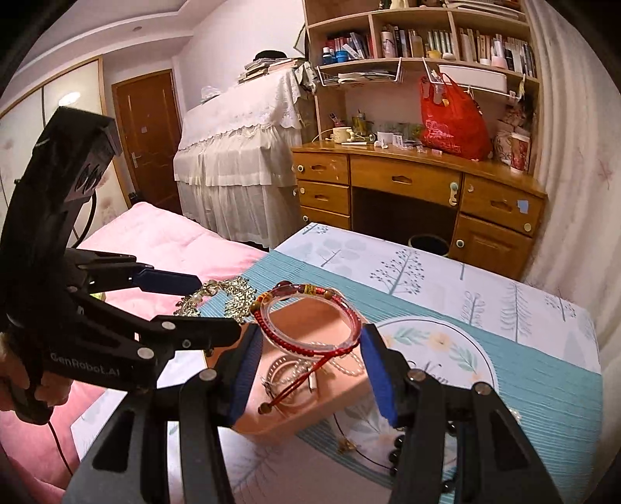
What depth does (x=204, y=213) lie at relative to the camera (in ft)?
5.95

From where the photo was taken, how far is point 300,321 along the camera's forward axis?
11.48 inches

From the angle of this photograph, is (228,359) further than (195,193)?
No

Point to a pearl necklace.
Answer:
(287,376)

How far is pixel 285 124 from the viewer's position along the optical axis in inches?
45.64

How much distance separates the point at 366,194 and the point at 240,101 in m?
1.06

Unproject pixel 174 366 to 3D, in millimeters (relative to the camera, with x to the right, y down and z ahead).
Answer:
(-185, 135, 262)

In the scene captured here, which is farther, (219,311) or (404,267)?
(404,267)

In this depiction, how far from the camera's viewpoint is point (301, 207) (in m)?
1.29

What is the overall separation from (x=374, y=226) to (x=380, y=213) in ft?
0.28

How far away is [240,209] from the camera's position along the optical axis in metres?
1.49

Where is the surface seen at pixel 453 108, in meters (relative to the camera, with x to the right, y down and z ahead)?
(0.547, -0.615, 0.642)

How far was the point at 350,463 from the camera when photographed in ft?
0.53

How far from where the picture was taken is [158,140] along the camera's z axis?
2352mm

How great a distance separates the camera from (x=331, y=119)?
121.8 centimetres

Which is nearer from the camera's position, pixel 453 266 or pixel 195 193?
pixel 453 266

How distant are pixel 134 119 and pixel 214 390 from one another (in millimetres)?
3518

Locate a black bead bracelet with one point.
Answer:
[395, 457]

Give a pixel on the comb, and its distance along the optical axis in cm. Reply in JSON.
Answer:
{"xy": [232, 294], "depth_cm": 17.6}

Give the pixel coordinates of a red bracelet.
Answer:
[306, 321]

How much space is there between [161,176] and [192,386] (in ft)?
11.40
